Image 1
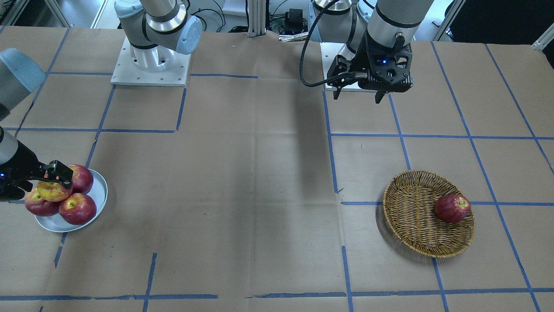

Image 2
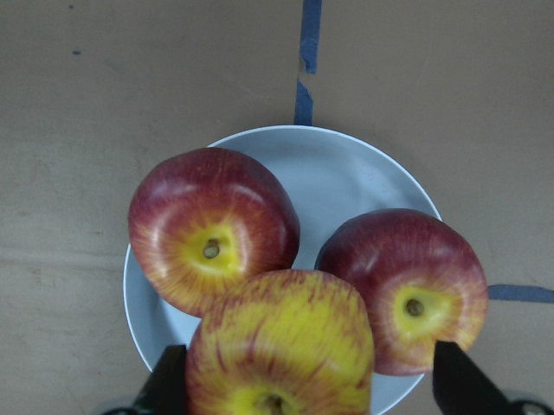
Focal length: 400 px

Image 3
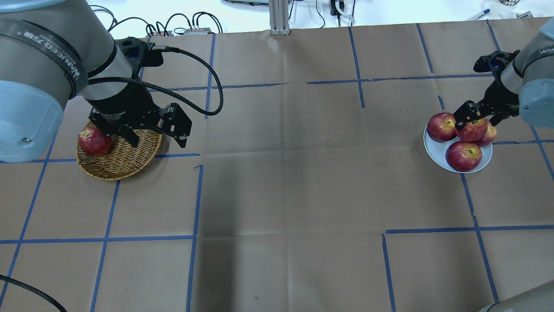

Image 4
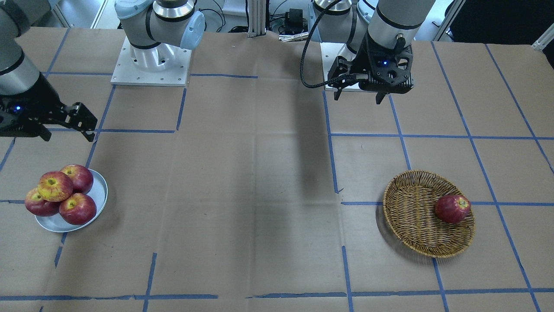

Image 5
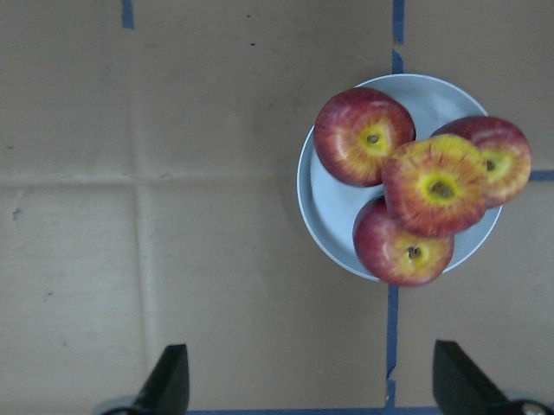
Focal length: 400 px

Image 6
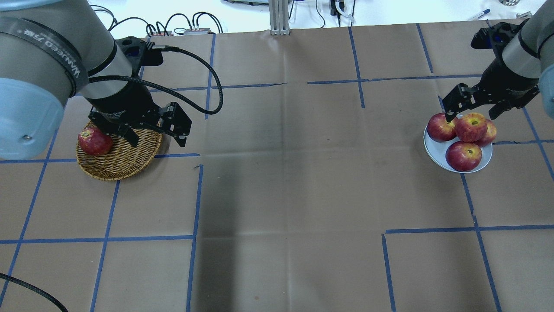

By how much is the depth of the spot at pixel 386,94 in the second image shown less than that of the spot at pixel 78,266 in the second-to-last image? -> 0.154 metres
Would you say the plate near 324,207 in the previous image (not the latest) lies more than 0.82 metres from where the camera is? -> no
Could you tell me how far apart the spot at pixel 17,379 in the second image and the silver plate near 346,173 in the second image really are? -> 0.243 metres
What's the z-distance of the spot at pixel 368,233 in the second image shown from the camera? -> 0.180 metres
